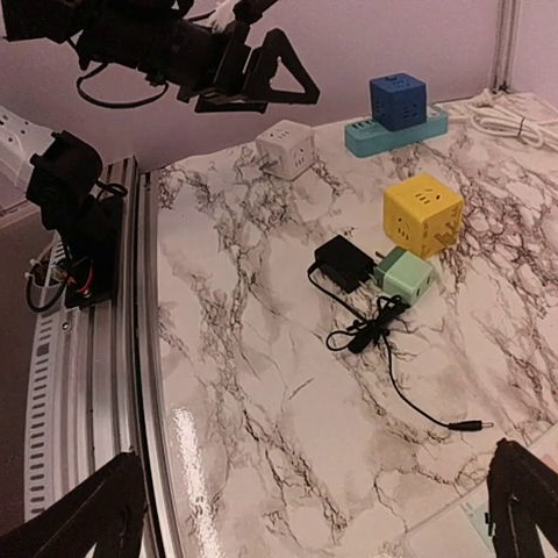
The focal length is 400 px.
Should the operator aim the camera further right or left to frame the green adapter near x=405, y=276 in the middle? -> right
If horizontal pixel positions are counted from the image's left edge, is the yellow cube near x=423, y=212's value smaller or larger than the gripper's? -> larger
